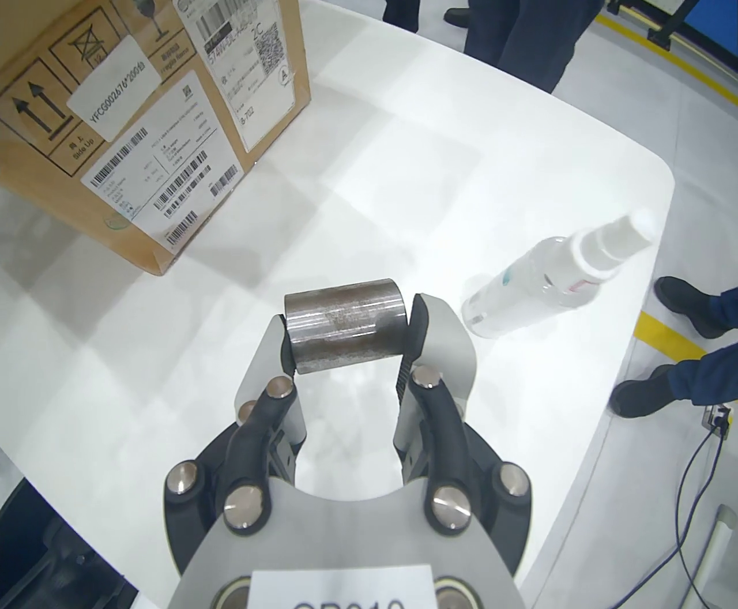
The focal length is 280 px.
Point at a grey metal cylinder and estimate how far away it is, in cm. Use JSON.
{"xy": [339, 326], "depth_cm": 10.8}
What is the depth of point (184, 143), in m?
0.185
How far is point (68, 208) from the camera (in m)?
0.146
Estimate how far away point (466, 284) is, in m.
0.228
